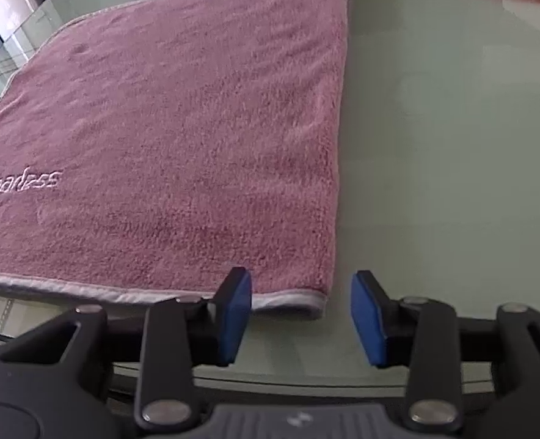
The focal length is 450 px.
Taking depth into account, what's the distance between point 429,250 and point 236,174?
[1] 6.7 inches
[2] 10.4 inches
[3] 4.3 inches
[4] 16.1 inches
3

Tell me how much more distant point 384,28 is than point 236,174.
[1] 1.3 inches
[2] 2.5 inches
2

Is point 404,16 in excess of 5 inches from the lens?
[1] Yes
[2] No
1

